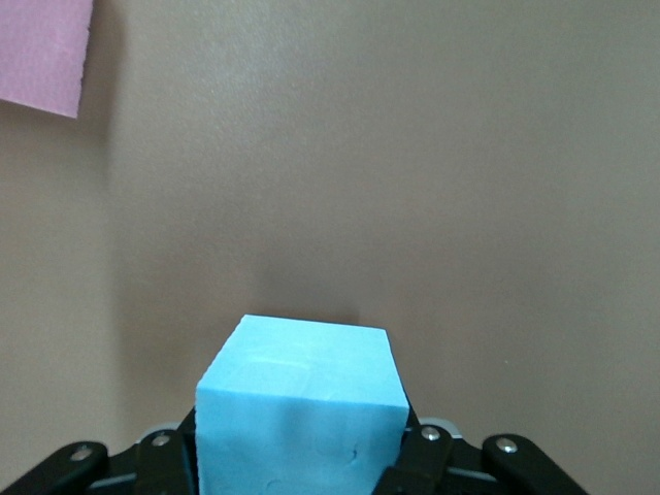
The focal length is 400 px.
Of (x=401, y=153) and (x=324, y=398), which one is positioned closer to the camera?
(x=324, y=398)

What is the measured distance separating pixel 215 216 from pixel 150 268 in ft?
0.123

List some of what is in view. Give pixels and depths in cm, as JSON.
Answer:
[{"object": "pink cube", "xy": [42, 53], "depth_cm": 13.9}, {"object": "blue block", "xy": [298, 413], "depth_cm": 11.0}]

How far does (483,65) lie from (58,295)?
0.206 meters

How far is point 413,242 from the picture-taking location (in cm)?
17.2

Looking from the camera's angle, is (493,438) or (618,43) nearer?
(493,438)

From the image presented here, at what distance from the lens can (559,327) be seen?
7.01 inches

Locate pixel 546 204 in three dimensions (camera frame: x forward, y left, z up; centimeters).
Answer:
(16.9, -9.1, 1.9)

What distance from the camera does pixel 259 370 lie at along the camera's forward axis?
12.3 cm

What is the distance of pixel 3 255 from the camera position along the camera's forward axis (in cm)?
17.3

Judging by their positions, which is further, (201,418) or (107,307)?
(107,307)

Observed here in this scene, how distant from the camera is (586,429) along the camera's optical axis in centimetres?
18.7

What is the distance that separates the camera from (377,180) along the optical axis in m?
0.167

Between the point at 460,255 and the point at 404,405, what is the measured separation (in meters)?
0.081

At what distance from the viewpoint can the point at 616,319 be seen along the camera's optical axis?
0.582 feet

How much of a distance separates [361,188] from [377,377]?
3.08 inches

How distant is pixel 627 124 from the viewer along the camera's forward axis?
163mm

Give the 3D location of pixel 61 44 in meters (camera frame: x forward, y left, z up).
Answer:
(0.145, 0.099, 0.075)
